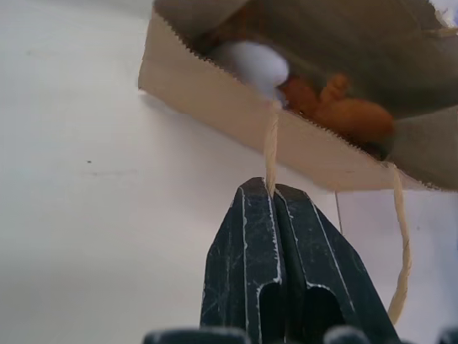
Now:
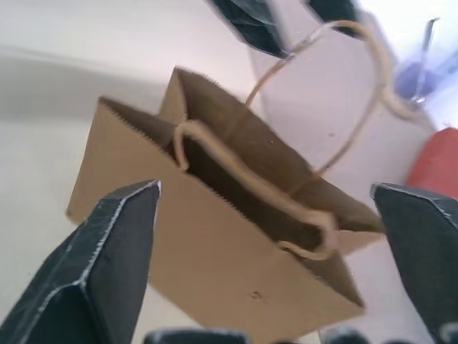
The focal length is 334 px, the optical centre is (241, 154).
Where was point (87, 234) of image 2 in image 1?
on the gripper
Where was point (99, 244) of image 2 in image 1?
on the gripper
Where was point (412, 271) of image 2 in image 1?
on the gripper
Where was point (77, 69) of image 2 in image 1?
out of view
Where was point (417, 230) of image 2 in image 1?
on the gripper
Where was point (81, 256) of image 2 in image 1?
on the gripper
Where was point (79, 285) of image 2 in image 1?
on the gripper
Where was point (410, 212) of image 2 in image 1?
on the gripper
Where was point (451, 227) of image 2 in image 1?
on the gripper
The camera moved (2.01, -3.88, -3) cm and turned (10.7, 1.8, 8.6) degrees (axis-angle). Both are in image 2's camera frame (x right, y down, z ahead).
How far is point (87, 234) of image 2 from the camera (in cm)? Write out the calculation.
Same point in image 1: it moves with the camera, so can't triangulate
Depth ≈ 6.5 cm
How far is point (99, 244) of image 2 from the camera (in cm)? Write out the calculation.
Same point in image 1: it moves with the camera, so can't triangulate
Depth ≈ 6.2 cm
